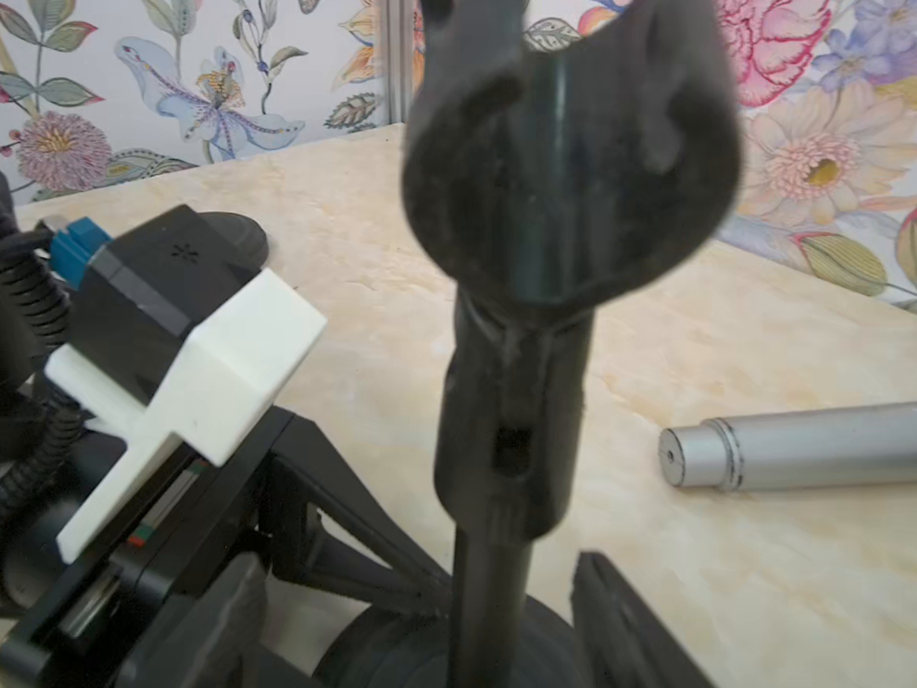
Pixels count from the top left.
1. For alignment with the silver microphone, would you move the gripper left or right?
Right.
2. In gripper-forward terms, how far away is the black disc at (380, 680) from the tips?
1.3 inches.
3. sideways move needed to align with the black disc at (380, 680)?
Left by 0.5 inches.
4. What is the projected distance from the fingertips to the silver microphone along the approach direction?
4.9 inches.
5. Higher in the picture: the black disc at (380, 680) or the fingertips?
The fingertips.
